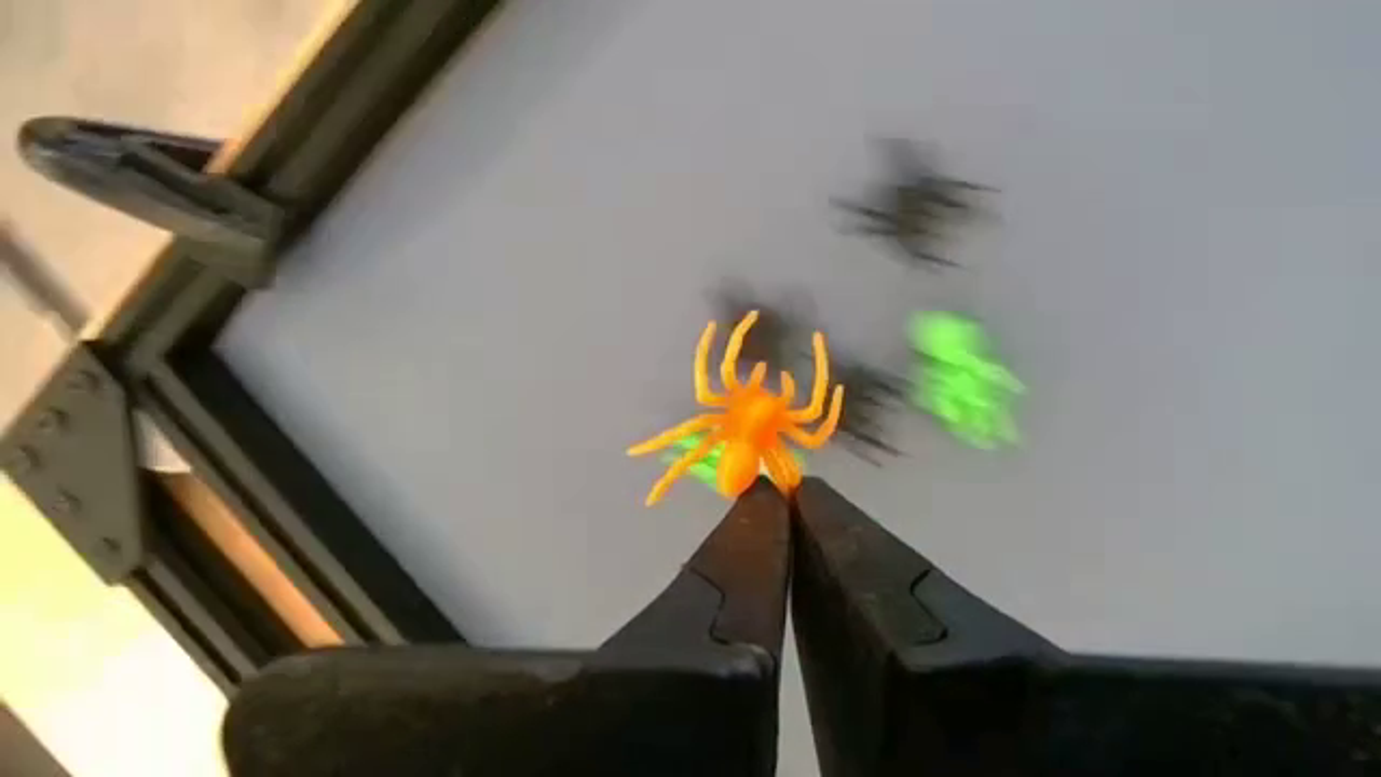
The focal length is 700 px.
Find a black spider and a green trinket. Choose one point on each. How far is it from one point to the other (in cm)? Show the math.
Black spider: pixel (913, 203), depth ≈ 17.8 cm
Green trinket: pixel (963, 387), depth ≈ 17.9 cm
Offset across the image ≈ 4.9 cm
Depth offset = 17.9 − 17.8 = 0.1 cm
Total distance = √(offset across the image² + depth offset²) = √(4.9² + 0.1²) = 4.9 cm
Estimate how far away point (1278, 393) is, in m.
0.17
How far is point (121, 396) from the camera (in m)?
0.21
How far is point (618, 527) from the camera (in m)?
0.21
